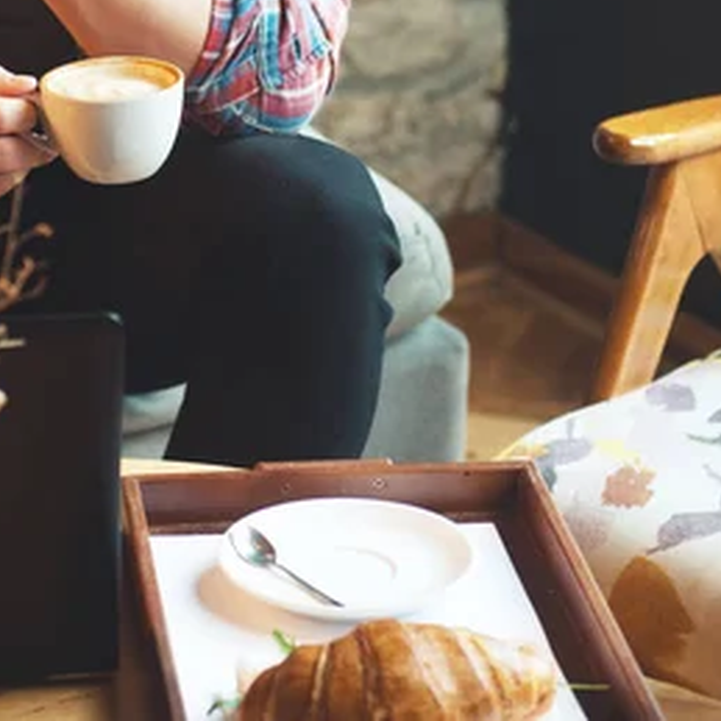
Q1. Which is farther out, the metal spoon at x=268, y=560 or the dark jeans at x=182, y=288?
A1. My answer is the dark jeans.

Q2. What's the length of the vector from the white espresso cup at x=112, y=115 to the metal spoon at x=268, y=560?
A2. approx 0.29 m

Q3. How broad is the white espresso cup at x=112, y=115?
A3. 0.09 m

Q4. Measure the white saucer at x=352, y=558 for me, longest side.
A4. I make the white saucer at x=352, y=558 about 0.15 m.

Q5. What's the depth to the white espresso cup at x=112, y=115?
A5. Somewhere near 1.93 m.

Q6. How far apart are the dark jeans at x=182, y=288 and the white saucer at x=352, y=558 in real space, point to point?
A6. About 0.42 m apart.

